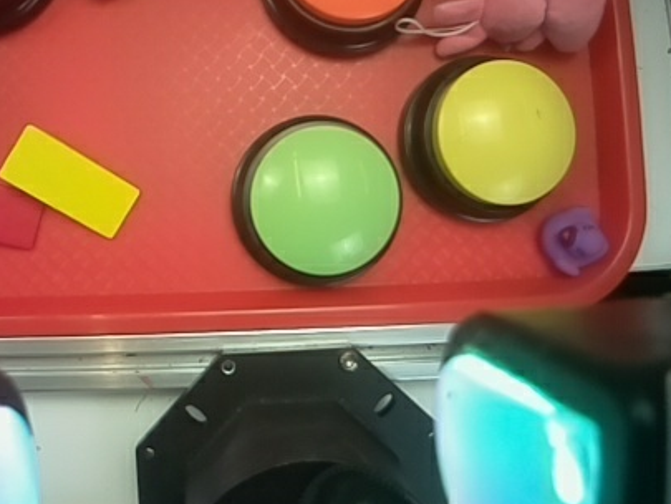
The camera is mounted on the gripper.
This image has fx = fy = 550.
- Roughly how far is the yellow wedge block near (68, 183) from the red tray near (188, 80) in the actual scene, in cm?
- Close to 8.2 centimeters.
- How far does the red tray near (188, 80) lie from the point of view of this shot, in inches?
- Looks like 10.8 inches.
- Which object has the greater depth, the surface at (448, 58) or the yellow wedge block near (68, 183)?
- The surface at (448, 58) is further.
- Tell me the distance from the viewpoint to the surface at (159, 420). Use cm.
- It's about 26.7 centimeters away.
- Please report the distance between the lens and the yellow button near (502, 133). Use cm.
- That's 27.0 centimeters.
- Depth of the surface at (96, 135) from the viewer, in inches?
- About 10.5 inches.
